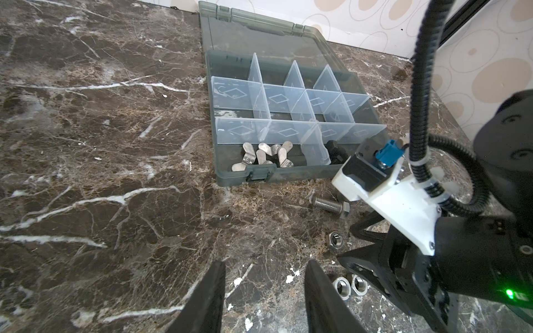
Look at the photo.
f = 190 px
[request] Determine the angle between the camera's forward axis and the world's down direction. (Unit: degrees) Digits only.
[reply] 32
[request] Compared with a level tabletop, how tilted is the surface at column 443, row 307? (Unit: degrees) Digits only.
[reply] 14
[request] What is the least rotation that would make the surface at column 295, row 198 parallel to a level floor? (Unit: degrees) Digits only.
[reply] 0
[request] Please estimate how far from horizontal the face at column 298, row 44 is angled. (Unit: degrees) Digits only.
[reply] 1
